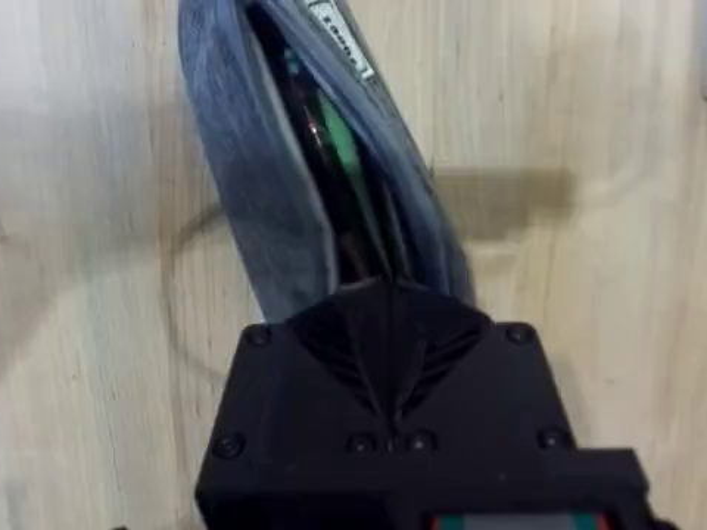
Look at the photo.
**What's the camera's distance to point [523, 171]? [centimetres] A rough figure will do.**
27 cm.

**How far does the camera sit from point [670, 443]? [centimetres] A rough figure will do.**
30 cm.

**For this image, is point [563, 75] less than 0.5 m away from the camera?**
Yes.

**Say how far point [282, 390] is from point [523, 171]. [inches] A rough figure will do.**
7 in.

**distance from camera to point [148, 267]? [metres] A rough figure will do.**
0.28 m.

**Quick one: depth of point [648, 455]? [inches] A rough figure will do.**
12 in.

